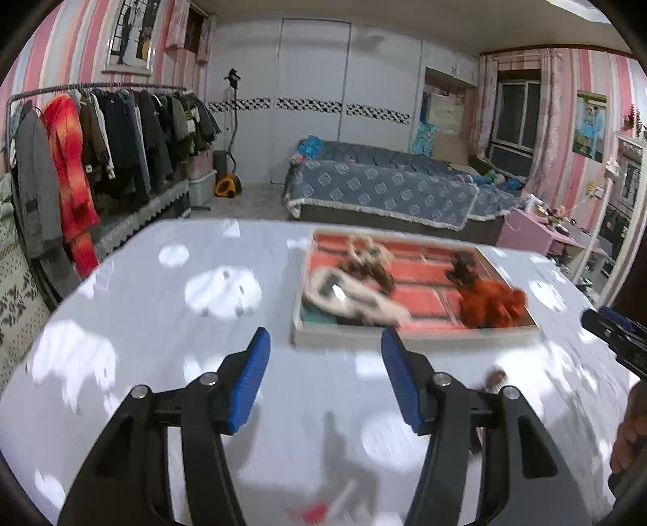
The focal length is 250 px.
Seen from the camera, pixel (307, 410) lies at a depth of 7.8 inches.
The z-distance from the camera to pixel (204, 336) is 10.0 inches.
From the lens, pixel (284, 280) is about 14.1 inches away.
The estimated depth of pixel (335, 65) from the camera is 100.8 inches.
From where the picture was taken, pixel (522, 163) is about 84.9 inches away.
Pixel (436, 185) has a depth from the camera of 59.3 inches.
As far as I can tell, pixel (325, 271) is 11.9 inches from the camera.
The distance separating pixel (204, 336) and pixel (325, 271) is roughly 6.5 inches.
